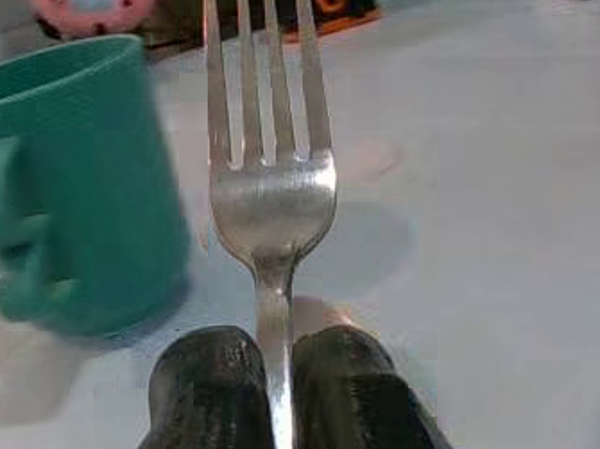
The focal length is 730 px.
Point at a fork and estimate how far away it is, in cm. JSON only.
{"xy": [265, 170], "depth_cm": 13.0}
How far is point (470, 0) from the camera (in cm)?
55.6
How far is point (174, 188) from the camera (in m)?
0.254
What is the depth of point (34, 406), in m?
0.243
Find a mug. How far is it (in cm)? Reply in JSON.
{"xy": [74, 190], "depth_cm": 21.8}
